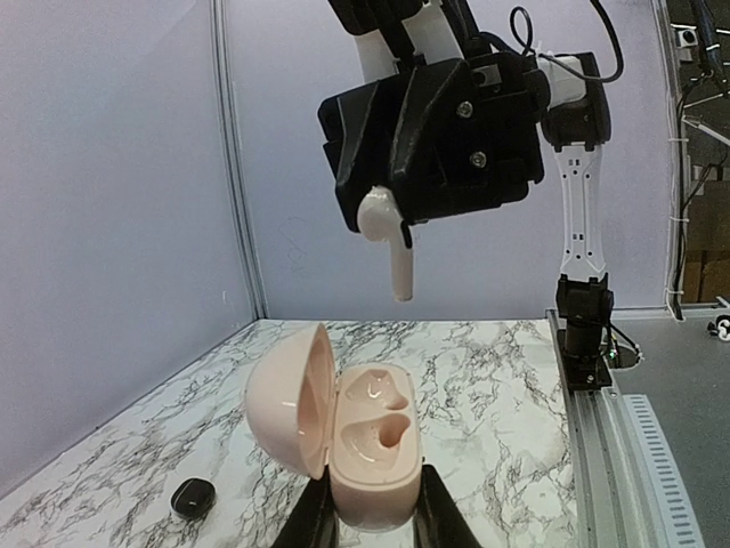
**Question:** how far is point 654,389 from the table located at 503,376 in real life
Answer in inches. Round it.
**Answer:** 9 inches

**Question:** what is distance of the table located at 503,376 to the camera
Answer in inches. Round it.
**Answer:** 22 inches

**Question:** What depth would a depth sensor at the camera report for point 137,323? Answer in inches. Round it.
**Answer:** 26 inches

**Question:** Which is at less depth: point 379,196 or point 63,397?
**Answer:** Point 379,196

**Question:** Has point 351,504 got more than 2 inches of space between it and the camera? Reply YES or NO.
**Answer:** YES

